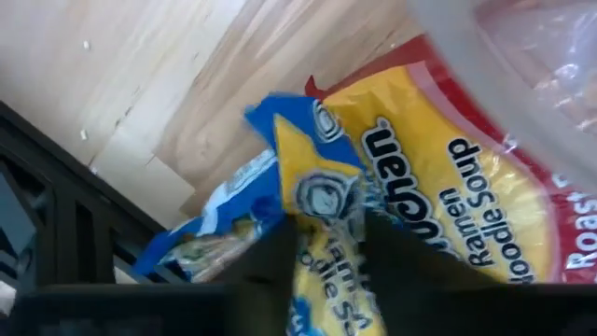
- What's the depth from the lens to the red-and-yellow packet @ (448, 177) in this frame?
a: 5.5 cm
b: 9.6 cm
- b
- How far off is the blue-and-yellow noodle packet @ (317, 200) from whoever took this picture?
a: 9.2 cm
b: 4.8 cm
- a
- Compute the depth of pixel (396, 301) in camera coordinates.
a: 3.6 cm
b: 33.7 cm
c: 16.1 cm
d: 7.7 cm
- d
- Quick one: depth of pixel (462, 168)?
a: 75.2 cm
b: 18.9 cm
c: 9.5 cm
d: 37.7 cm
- c
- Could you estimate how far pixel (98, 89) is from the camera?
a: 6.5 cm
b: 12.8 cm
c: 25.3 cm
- b
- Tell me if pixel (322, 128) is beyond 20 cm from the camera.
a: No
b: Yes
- a
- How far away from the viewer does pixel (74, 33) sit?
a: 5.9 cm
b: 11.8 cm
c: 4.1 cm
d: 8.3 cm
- b
